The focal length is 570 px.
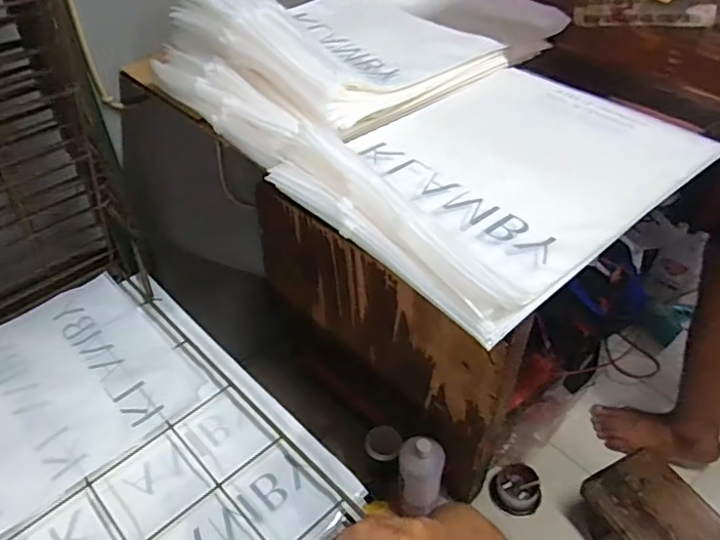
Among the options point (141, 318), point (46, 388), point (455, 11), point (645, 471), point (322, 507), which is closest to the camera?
point (322, 507)

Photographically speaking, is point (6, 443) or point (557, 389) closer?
point (6, 443)

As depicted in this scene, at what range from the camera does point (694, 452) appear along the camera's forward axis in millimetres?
1215

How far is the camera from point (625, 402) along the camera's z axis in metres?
1.424

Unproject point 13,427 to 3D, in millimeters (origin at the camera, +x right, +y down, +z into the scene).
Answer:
(-410, 187, 654)

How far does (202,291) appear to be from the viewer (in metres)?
1.464

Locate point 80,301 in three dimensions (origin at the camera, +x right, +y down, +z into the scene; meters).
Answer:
(-0.404, 0.046, 0.810)

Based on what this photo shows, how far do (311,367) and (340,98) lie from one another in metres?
0.957

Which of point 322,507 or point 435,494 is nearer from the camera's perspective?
point 322,507

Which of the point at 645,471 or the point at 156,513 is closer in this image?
the point at 156,513

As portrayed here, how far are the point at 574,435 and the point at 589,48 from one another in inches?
31.72

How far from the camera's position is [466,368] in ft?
2.934

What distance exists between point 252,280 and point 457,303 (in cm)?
106.8

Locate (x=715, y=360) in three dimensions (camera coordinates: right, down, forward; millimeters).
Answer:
(684, 176, 1129)

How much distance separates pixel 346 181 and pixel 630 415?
1024mm

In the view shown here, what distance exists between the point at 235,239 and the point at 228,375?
0.761m

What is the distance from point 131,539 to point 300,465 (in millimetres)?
191

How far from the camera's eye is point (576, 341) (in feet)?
3.827

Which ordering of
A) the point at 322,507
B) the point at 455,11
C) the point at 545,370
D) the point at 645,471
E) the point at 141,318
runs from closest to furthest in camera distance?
the point at 322,507 → the point at 141,318 → the point at 455,11 → the point at 645,471 → the point at 545,370

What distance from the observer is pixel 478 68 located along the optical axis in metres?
0.851

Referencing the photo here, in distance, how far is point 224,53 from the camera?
0.733 meters

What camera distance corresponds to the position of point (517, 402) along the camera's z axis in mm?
1203

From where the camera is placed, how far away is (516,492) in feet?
3.851
